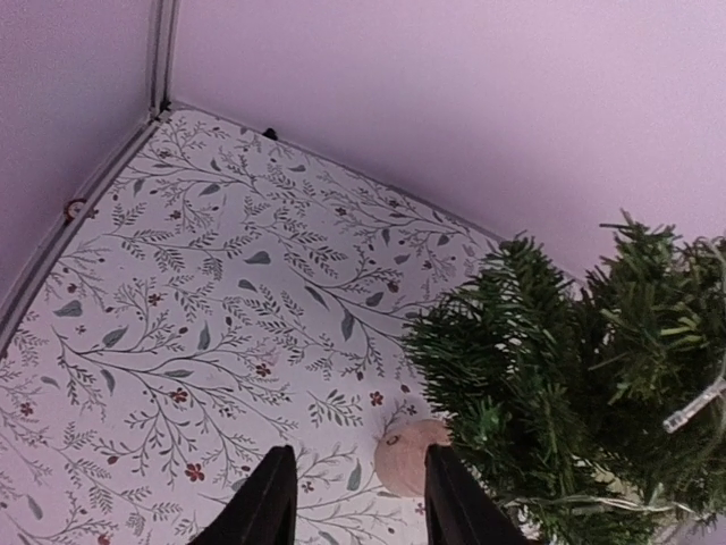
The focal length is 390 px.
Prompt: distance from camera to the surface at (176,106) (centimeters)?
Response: 54.6 cm

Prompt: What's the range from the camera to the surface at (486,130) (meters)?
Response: 0.507 m

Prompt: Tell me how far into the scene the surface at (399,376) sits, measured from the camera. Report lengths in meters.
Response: 0.437 m

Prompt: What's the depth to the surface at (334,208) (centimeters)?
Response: 53.2 cm

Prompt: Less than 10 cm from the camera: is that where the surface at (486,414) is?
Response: no

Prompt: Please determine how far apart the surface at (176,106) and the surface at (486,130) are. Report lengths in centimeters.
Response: 48.5 cm

